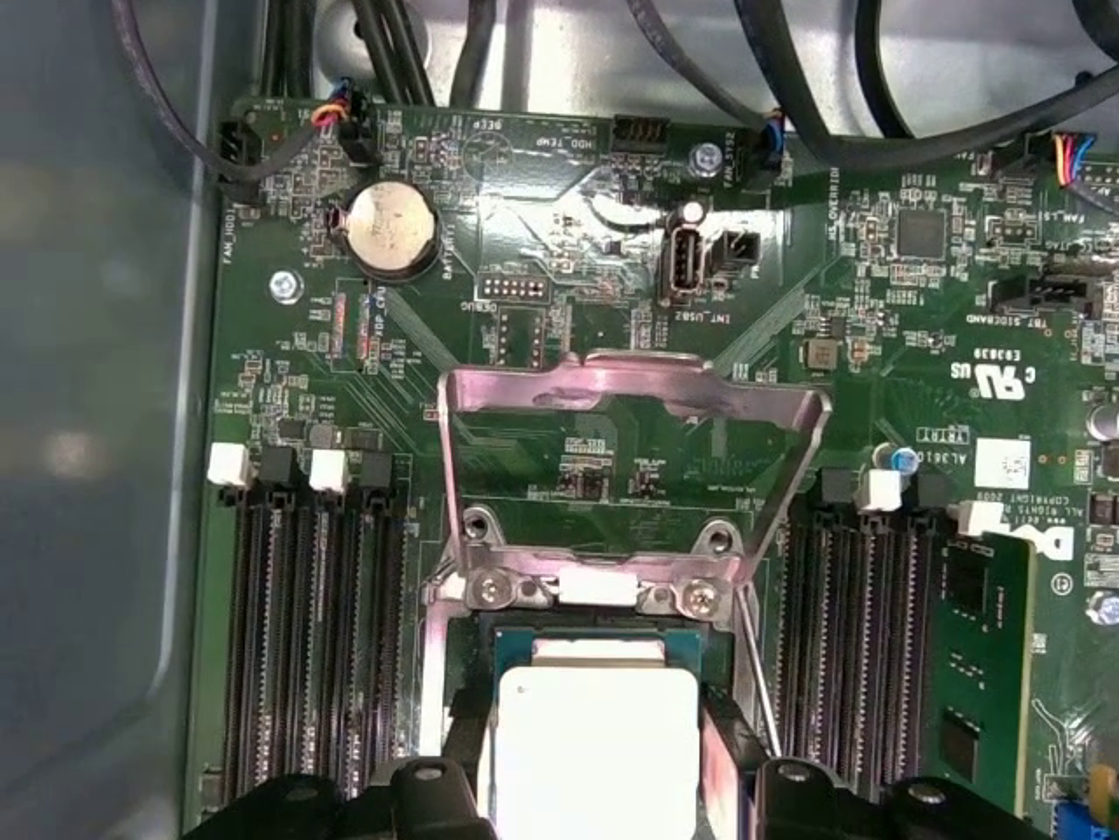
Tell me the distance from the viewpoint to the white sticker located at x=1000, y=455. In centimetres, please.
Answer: 16.2cm.
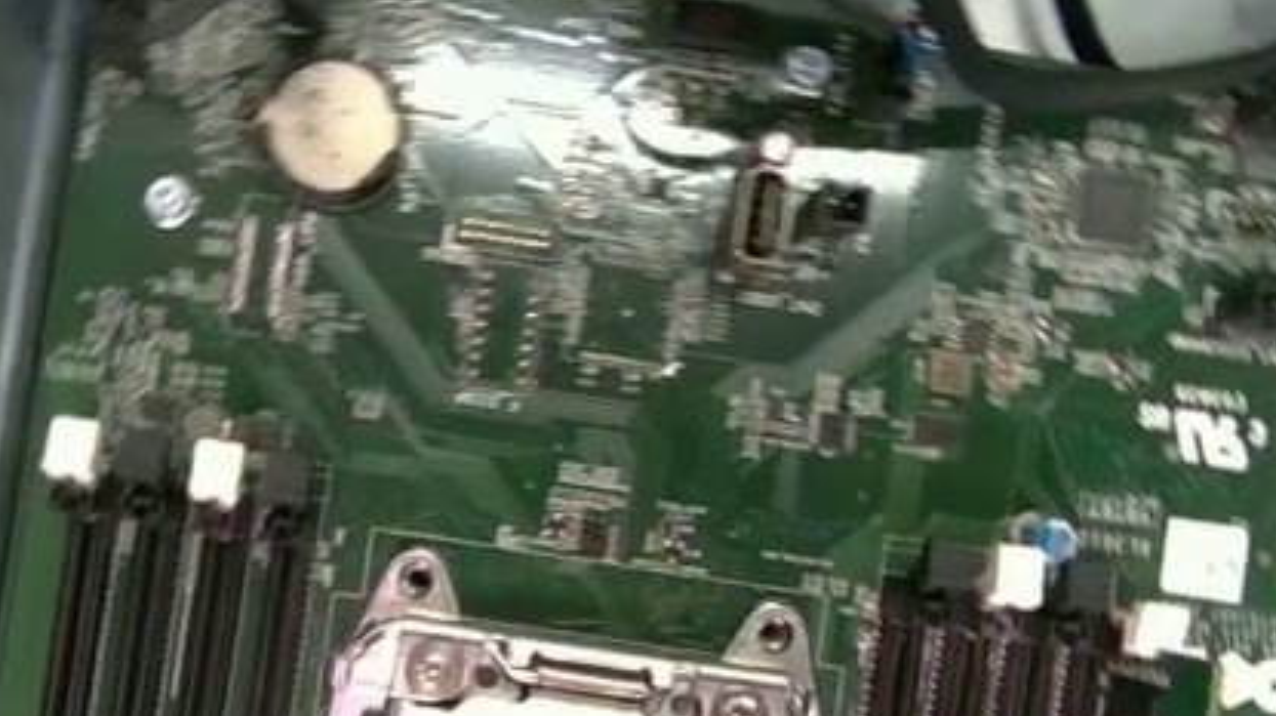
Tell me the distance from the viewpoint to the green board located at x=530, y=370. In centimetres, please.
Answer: 18.9cm.
